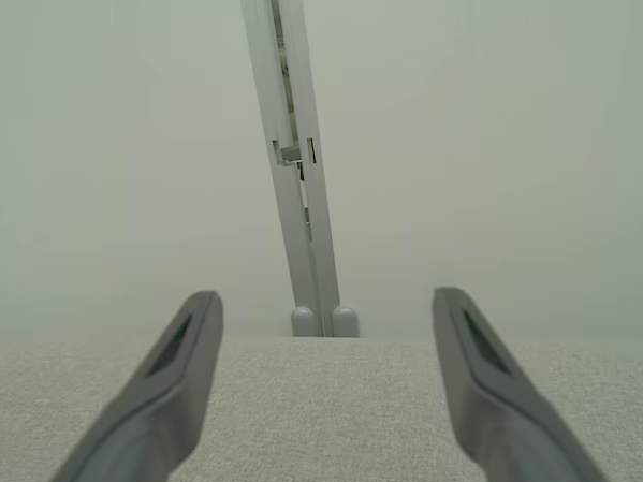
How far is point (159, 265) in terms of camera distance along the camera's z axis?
88.2 cm

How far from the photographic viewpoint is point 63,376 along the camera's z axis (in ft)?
1.569

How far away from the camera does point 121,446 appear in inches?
2.89

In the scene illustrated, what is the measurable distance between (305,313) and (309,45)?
40.1 centimetres

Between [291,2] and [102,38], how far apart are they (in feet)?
0.947

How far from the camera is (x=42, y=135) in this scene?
2.772 ft

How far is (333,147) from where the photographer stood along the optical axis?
752mm

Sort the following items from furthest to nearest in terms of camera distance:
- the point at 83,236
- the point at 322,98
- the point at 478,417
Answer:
the point at 83,236, the point at 322,98, the point at 478,417

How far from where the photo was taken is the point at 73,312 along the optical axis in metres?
0.956

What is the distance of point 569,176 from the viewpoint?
2.295 ft

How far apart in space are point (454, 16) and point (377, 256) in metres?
0.335

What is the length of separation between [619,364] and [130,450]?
41.8 cm

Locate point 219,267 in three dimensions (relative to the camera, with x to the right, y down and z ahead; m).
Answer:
(-0.166, 0.045, 0.860)

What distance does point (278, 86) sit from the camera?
29.19 inches

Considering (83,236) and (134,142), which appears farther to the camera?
(83,236)

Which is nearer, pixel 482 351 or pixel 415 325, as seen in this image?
pixel 482 351

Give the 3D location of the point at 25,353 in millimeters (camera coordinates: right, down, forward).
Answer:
(-313, 119, 544)

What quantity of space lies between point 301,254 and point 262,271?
72 mm

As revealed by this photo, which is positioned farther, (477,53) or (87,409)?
(477,53)

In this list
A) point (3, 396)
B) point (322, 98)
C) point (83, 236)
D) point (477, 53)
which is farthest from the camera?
point (83, 236)

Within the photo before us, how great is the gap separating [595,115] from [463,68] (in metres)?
0.173

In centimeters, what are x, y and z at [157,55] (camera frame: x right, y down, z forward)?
(-23.6, -26.6, 76.3)

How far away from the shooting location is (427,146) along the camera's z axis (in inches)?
28.52
